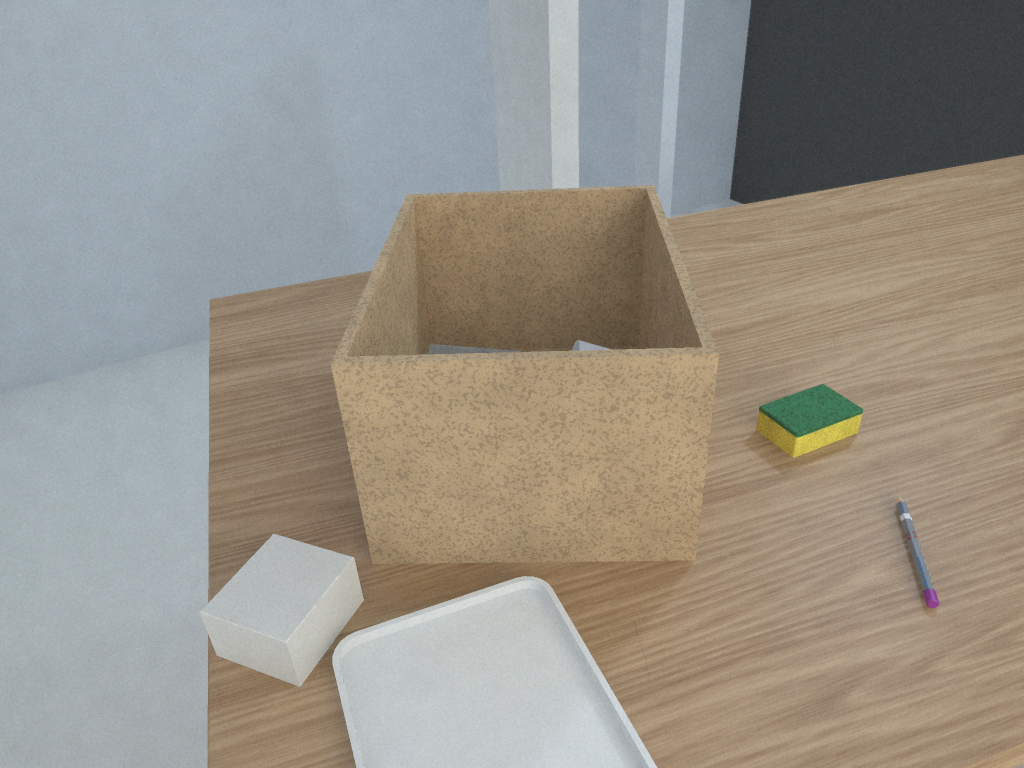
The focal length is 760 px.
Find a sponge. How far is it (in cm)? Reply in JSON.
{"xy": [808, 420], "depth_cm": 81.1}
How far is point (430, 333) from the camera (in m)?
1.02
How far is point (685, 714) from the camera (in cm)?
56.6
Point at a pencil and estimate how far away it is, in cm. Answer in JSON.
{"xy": [917, 555], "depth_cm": 67.4}
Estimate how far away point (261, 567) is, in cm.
64.0
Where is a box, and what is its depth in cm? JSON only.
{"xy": [284, 608], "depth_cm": 60.1}
